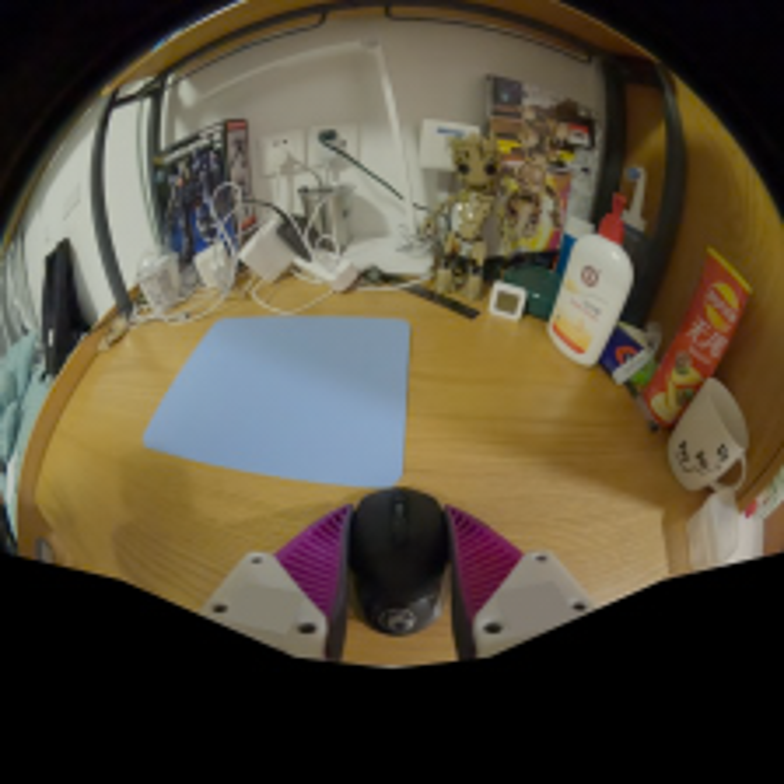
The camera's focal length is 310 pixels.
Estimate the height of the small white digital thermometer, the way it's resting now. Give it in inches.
1.5
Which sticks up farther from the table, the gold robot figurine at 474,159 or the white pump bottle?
gold robot figurine
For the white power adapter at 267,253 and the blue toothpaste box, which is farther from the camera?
white power adapter
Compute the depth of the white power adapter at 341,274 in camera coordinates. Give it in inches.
14.9
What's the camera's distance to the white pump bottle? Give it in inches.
9.7
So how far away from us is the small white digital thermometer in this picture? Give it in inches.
14.1
